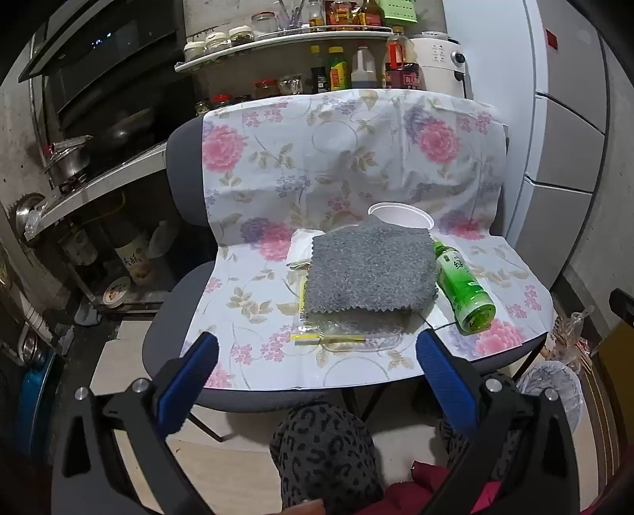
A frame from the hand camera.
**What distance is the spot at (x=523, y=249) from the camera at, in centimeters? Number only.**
60.5

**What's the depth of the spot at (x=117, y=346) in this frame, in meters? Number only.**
0.910

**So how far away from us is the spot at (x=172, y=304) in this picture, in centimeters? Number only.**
45.8

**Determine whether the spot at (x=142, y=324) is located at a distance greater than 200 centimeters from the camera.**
no

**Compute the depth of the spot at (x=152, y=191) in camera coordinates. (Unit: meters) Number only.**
0.968

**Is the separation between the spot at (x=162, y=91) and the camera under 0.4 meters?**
no

